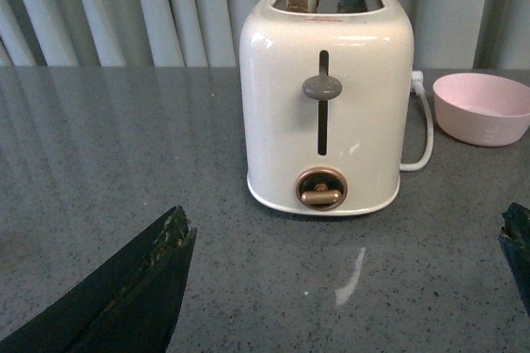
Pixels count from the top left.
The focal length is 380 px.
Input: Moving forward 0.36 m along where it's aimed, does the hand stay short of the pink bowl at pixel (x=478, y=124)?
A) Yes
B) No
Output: B)
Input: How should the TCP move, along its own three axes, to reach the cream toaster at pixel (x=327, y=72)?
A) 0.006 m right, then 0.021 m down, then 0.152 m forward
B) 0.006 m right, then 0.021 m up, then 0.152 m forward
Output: A)
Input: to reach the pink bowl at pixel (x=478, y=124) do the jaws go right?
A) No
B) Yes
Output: B)
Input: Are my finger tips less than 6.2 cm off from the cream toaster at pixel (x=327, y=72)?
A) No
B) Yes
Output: A)
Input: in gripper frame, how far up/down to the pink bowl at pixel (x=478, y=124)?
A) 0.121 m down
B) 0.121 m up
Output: A)
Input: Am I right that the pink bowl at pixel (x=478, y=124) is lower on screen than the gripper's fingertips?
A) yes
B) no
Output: B)
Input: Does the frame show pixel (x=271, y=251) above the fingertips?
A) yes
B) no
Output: B)
